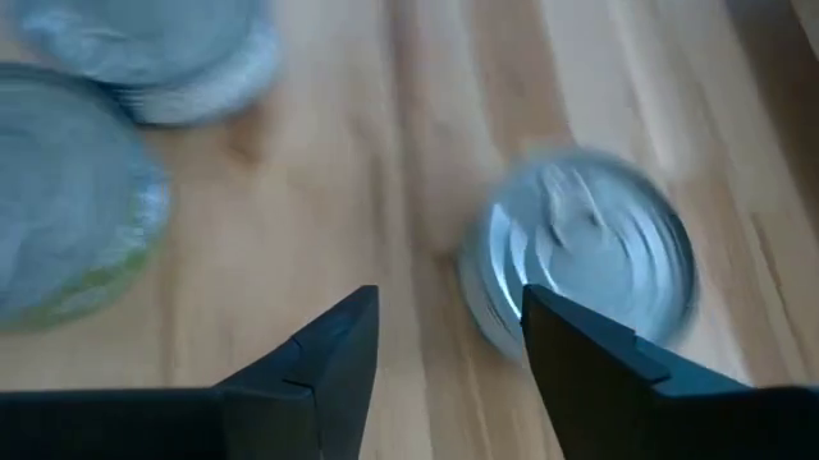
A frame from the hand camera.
**To push the silver lid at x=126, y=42 off the nearer of the photo's left and right edges, which side of it do I poke, right or left?**
Right.

**Sweeping sideways from the photo's centre, which direction gets you to the silver lid before you hit the edge, right or left?**
Left.

